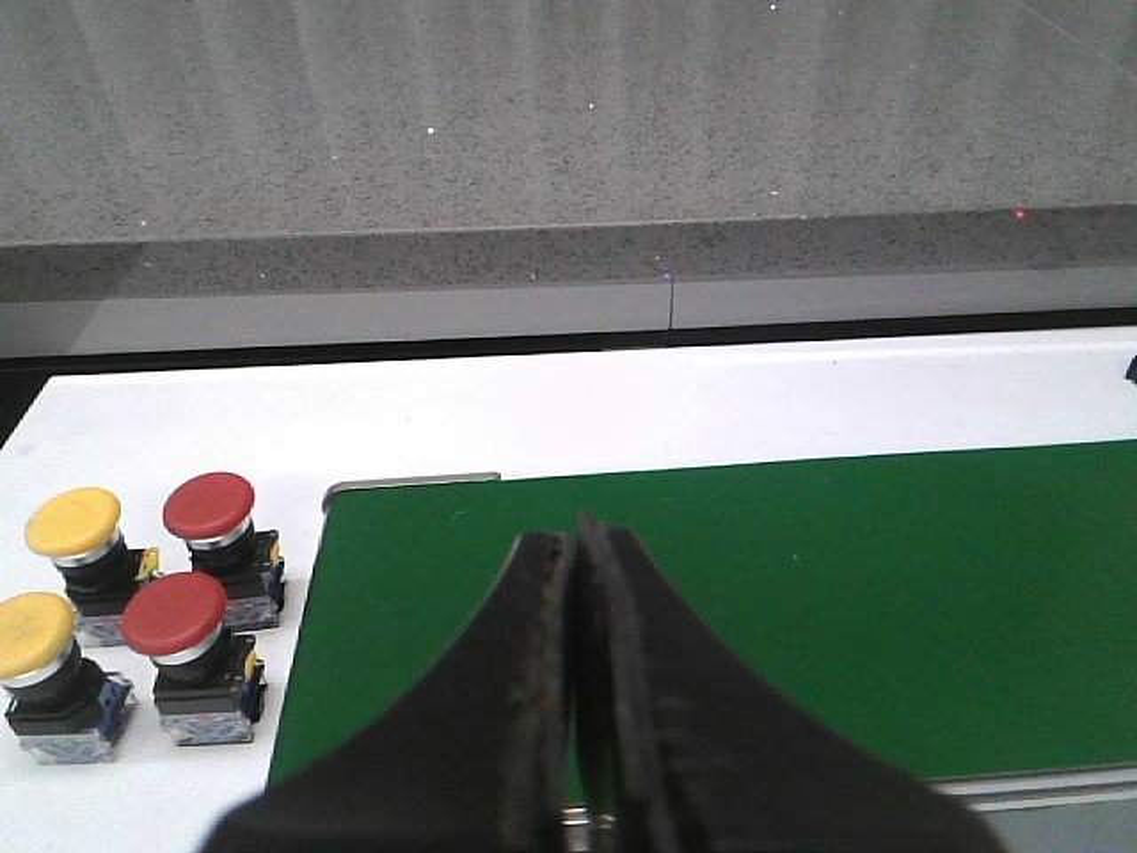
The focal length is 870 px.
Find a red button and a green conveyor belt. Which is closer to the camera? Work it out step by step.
Red button: at (206, 507), depth ≈ 37.9 cm
Green conveyor belt: at (937, 599), depth ≈ 33.9 cm
Depths: 33.9 < 37.9
Closer to the camera: green conveyor belt
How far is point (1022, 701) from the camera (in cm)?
30.4
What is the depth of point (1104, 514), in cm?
37.0
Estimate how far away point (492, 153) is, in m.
0.61
